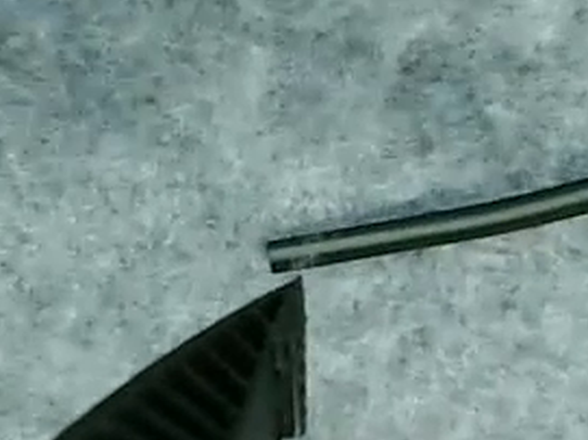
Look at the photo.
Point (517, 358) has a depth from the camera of 16.3 cm.
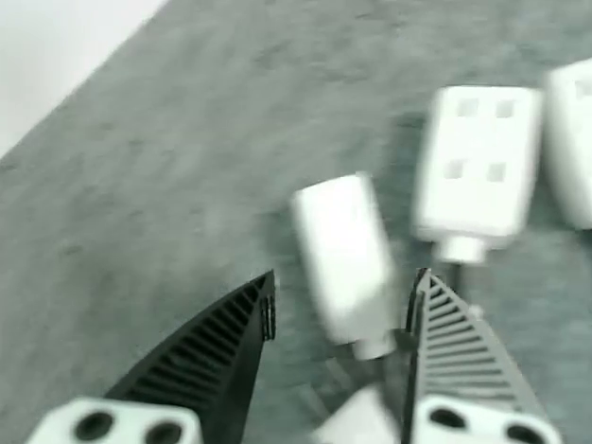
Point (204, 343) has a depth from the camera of 9.7 cm.
